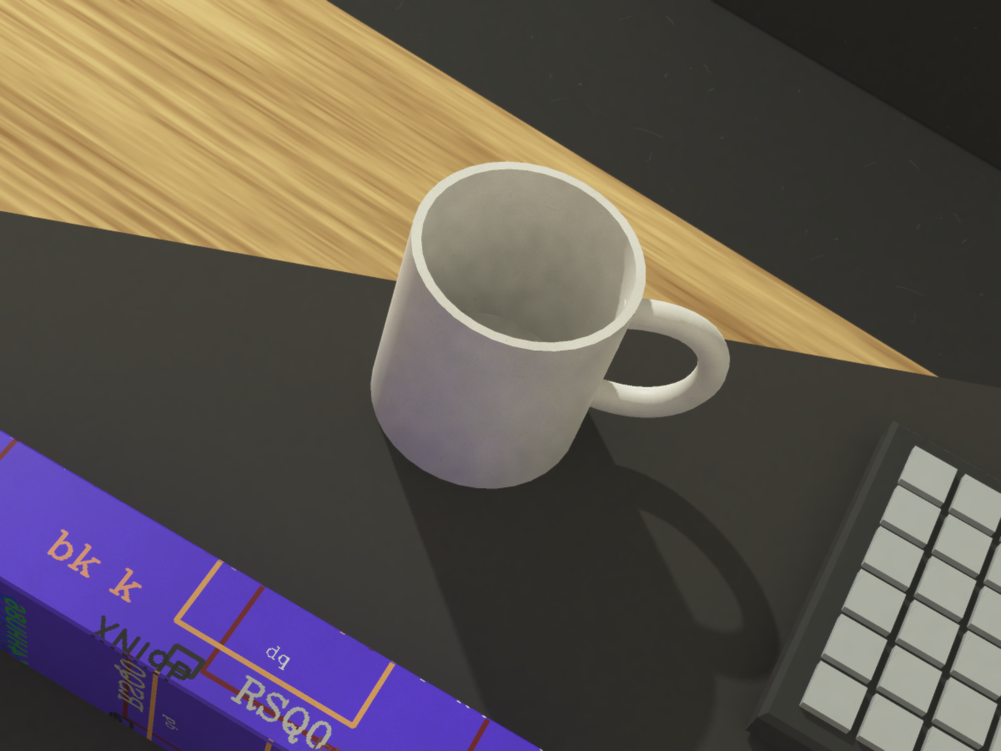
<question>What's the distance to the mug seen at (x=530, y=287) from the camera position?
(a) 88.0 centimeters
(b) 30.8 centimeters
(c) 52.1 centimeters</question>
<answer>c</answer>
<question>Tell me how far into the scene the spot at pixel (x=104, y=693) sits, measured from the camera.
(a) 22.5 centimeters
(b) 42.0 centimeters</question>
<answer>b</answer>
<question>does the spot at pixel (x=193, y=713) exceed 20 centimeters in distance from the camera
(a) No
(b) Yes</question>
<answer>b</answer>
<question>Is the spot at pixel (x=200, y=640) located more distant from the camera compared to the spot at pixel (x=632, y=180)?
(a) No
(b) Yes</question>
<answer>a</answer>
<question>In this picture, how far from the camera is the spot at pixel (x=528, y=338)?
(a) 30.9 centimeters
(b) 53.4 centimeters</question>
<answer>b</answer>
